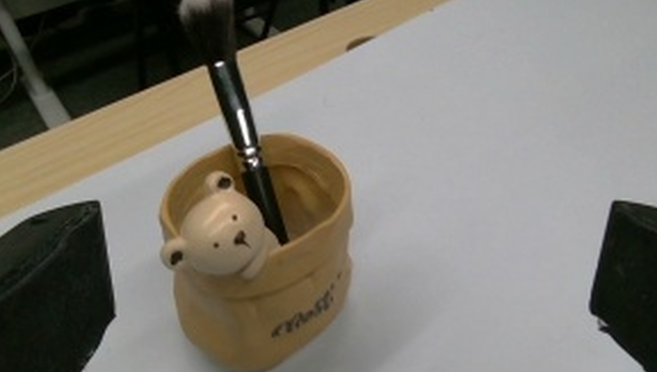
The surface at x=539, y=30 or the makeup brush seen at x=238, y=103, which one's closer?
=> the makeup brush seen at x=238, y=103
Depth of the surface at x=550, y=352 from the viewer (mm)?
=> approximately 227 mm
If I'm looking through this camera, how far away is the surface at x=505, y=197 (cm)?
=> approximately 29.9 cm
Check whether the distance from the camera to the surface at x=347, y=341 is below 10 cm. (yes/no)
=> no
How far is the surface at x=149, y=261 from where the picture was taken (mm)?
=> approximately 270 mm
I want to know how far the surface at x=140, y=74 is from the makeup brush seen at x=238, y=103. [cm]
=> approximately 143.3 cm
